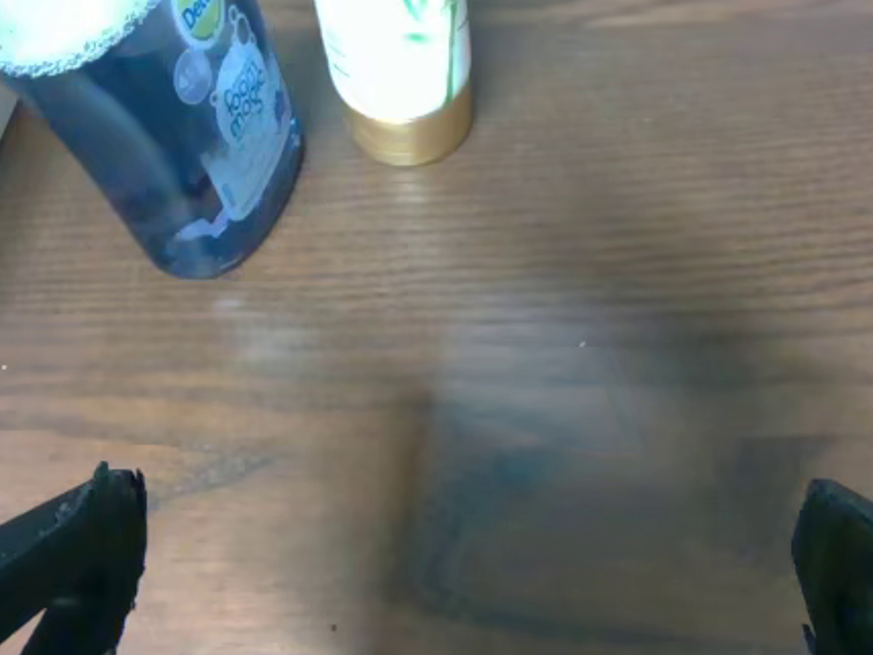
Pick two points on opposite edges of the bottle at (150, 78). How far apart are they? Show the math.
True size ≈ 6.8 cm
Opposite edges: (42, 117), (267, 37)
Size in pixels = √((267 - 42)² + (117 - 37)²) = 239 px
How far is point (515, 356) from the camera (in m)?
0.203
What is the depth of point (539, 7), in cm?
28.5
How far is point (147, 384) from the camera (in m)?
0.204
